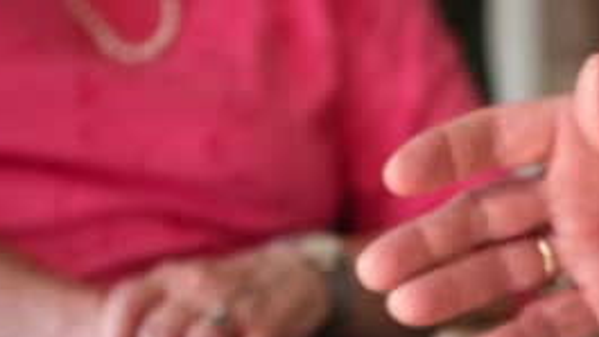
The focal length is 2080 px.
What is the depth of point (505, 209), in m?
1.00
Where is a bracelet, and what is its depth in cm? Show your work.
Position in the image: (328, 268)
Edge pixels: (306, 234), (349, 317)
Size in the image = √((349 - 306)² + (317 - 234)²) = 93 px
True size ≈ 5.3 cm
Depth = focal length · true size / size in the image = 2080 · 5.3 / 93 = 118.5 cm
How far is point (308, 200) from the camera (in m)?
1.23
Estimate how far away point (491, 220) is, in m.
1.00
